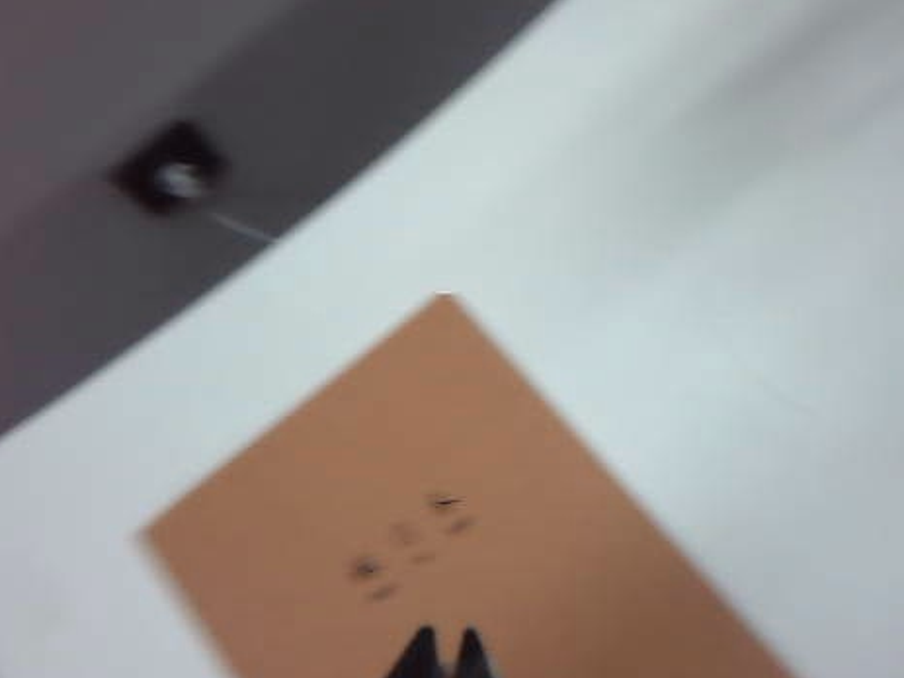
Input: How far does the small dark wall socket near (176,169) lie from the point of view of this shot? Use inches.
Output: Close to 33.0 in.
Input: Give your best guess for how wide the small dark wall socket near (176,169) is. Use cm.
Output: Maybe 8.7 cm.
